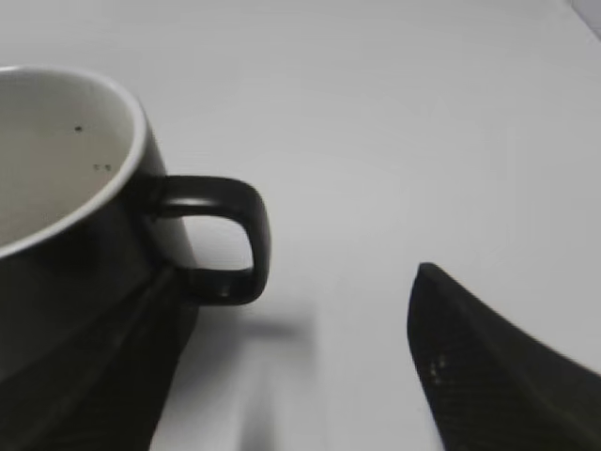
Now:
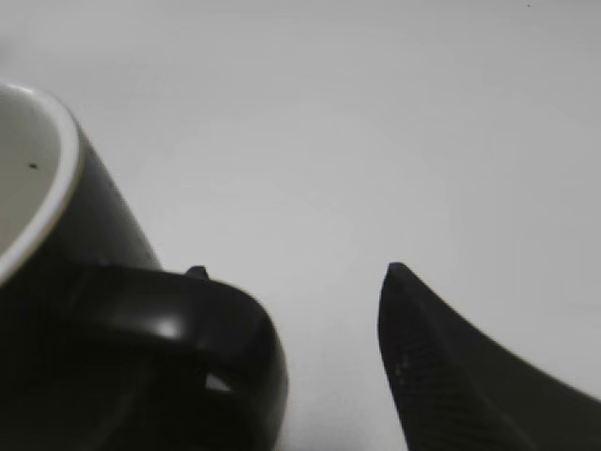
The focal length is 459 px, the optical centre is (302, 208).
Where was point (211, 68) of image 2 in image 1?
[158, 59]
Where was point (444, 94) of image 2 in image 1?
[350, 75]
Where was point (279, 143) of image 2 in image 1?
[226, 118]
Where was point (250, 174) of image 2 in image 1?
[207, 143]
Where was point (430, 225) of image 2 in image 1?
[347, 170]
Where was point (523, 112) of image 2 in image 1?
[407, 87]
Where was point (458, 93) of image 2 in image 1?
[360, 74]
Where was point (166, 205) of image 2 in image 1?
hidden
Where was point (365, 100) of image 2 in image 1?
[290, 82]
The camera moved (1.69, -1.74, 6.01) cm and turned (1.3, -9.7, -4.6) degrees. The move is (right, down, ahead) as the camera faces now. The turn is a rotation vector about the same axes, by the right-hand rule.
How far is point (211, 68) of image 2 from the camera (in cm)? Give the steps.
Same point in image 1: (158, 59)
Lens distortion: small
Without the rotation = (158, 59) rotated by (-1.3, 9.7, 4.6) degrees = (252, 68)
Parallax in x = 252 - 211 = 41 px
Pixels from centre = 252 - 302 = -50 px
Depth = (focal length * move right - pixels from centre * move ahead) / parallax = (459 * 1.69 - (-50) * 6.01) / 41 = (775.71 - (-300.5)) / 41 = 1076.21 / 41 = 26.2 cm
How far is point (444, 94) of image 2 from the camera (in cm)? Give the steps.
Same point in image 1: (350, 75)
Lens distortion: small
Without the rotation = (350, 75) rotated by (-1.3, 9.7, 4.6) degrees = (441, 89)
Parallax in y = 89 - 94 = -5 px, too small to triangulate
Estimated depth ≈ 23.6 cm
